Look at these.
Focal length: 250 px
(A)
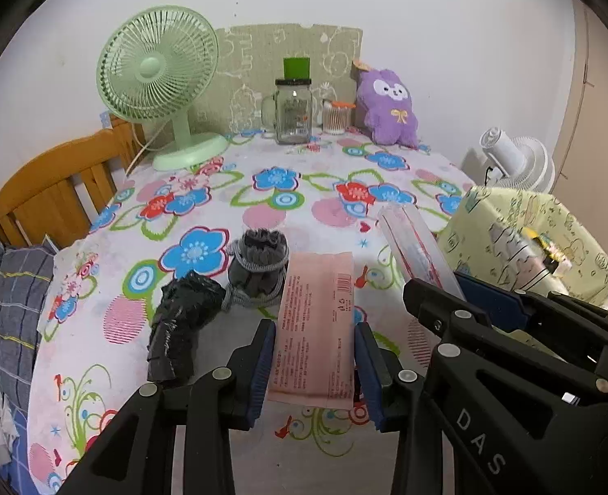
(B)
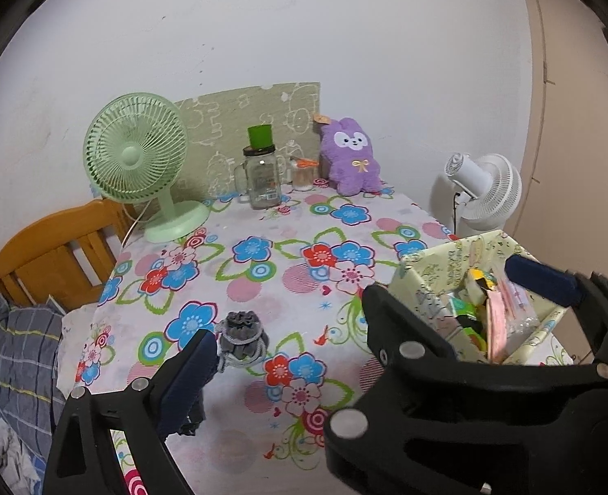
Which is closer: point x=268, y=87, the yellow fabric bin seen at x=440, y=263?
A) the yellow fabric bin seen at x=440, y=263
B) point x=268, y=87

A)

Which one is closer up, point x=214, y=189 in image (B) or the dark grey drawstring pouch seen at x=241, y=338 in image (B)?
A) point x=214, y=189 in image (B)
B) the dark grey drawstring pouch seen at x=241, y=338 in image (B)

B)

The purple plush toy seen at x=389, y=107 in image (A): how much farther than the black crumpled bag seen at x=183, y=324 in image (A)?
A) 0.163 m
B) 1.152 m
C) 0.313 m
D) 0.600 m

C)

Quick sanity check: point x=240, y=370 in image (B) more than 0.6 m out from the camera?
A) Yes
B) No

B)

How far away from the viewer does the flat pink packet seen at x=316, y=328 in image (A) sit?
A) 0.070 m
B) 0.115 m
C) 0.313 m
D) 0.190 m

B)

